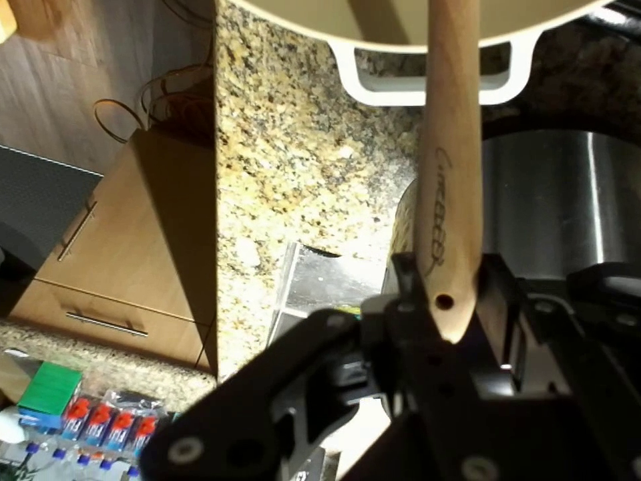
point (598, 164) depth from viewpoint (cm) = 33.7
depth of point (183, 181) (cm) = 162.8
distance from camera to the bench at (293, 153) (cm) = 50.5
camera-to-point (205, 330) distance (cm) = 133.5
